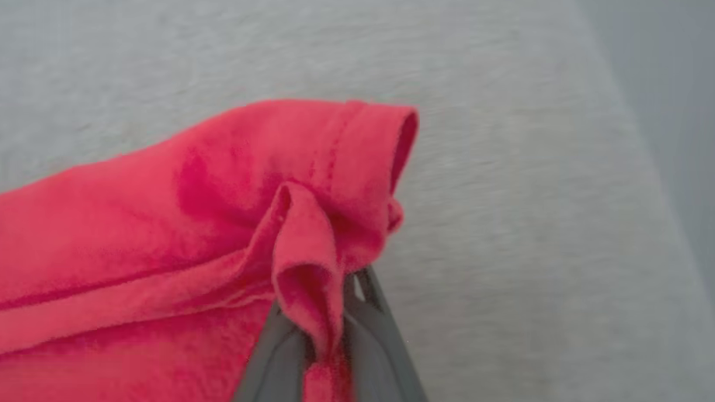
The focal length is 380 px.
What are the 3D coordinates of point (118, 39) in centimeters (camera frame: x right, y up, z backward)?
(-13.2, 8.9, -19.5)

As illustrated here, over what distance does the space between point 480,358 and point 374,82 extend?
136 millimetres

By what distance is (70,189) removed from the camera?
151 mm

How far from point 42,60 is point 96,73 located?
0.035 meters

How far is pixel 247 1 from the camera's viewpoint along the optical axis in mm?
212

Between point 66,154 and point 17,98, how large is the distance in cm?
4.9

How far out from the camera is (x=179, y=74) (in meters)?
0.190

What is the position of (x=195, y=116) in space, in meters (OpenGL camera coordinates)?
(-0.080, 0.041, -0.181)

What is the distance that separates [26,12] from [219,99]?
0.139 metres

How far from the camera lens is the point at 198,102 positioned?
0.185 metres

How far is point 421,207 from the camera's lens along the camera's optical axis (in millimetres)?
180

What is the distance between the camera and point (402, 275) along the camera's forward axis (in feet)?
0.560

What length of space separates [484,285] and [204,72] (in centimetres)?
17.1

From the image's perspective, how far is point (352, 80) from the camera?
0.646 ft

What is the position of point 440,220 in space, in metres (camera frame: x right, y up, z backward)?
(0.037, -0.009, -0.180)

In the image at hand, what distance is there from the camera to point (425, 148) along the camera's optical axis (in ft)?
0.618

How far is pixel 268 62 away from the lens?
197mm

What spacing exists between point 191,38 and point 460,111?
0.489 feet
